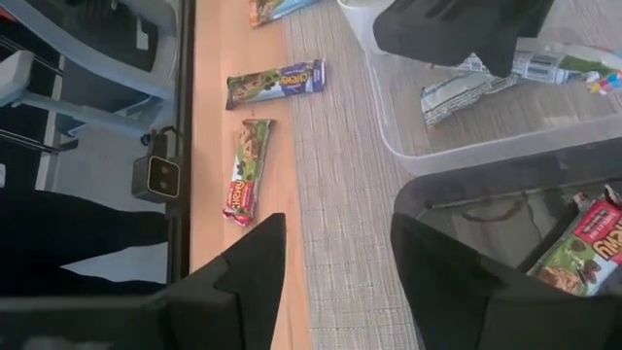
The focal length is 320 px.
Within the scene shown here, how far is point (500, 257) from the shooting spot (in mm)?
246

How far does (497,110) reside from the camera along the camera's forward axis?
0.279 m

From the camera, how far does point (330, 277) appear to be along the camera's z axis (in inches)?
11.40

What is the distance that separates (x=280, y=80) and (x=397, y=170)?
16.7 centimetres

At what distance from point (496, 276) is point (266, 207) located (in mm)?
284

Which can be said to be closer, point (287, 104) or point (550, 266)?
point (550, 266)

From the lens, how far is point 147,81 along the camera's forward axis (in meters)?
0.932

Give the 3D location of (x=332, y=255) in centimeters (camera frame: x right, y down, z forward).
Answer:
(2.1, 7.6, 29.5)

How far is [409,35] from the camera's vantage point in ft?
0.534

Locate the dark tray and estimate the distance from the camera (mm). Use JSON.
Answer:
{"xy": [505, 180], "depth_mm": 227}

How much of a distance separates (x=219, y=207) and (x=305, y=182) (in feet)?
0.351

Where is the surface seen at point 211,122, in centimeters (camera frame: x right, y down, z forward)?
(-12.5, -6.6, 39.9)

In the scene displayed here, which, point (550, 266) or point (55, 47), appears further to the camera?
point (55, 47)

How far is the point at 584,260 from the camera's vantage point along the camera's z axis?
0.658 feet

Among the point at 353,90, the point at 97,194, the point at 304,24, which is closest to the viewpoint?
the point at 353,90

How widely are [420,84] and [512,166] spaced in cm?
13.9

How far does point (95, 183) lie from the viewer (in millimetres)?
1623

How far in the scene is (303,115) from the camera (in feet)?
1.148
